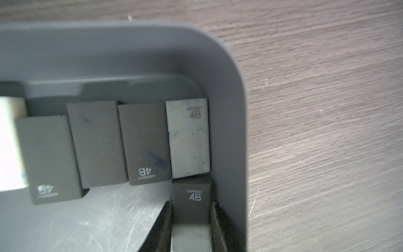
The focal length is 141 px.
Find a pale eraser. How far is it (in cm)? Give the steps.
Location: (188, 135)
Edge pixels: (168, 140), (209, 136)
Size in the image = √((209 − 168)² + (140 − 136)²) = 41 px
True size ≈ 2.4 cm
Depth = focal length × true size ÷ size in the image = 141 × 2.4 ÷ 41 = 8.3 cm
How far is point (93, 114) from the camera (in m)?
0.075
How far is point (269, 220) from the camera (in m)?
0.122
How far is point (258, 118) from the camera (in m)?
0.103
